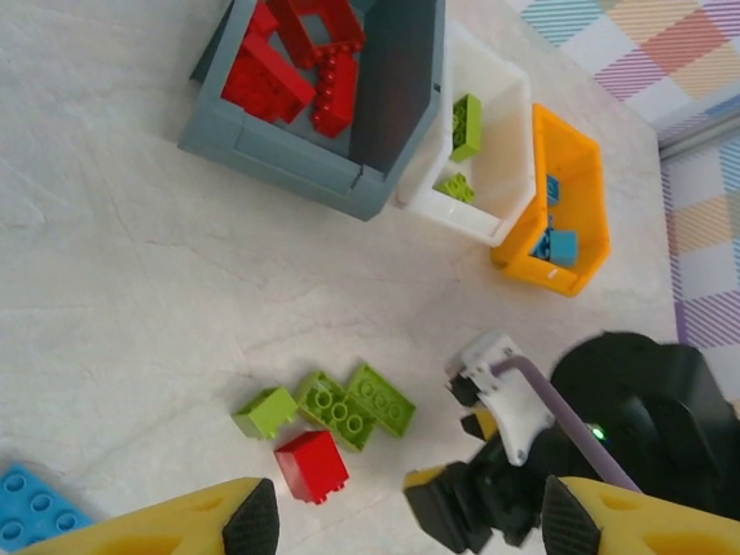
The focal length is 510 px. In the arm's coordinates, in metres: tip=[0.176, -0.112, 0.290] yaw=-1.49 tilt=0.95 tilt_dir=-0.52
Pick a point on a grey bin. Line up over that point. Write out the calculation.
Grey bin: pixel (349, 174)
Where the gripper would land: (120, 474)
Offset right in the image: about 0.114 m
Offset up in the image: about 0.215 m
Image right, in the arm's axes = (cos(yaw), sin(yaw)) = (cos(-1.49), sin(-1.49)) = (0.081, -0.997)
Image up, in the arm's axes = (-sin(yaw), cos(yaw)) = (0.997, 0.081)
Move = offset right * image right + offset up * image up = 0.114 * (0.081, -0.997) + 0.215 * (0.997, 0.081) = (0.224, -0.096) m
Target = tip + move = (0.176, -0.112) + (0.224, -0.096) = (0.400, -0.208) m
Length of the move = sqrt(0.224^2 + (-0.096)^2) = 0.244 m
Lined up before moving (within 0.02 m)? 0.244 >= 0.02, so no
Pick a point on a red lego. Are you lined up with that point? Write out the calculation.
Red lego: pixel (312, 465)
Where the gripper would land: (120, 474)
Offset right in the image: about 0.112 m
Offset up in the image: about 0.005 m
Image right, in the arm's axes = (cos(yaw), sin(yaw)) = (cos(-1.49), sin(-1.49)) = (0.081, -0.997)
Image up, in the arm's axes = (-sin(yaw), cos(yaw)) = (0.997, 0.081)
Move = offset right * image right + offset up * image up = 0.112 * (0.081, -0.997) + 0.005 * (0.997, 0.081) = (0.014, -0.111) m
Target = tip + move = (0.176, -0.112) + (0.014, -0.111) = (0.190, -0.223) m
Length of the move = sqrt(0.014^2 + (-0.111)^2) = 0.112 m
Lined up (within 0.02 m)? 0.112 >= 0.02, so no
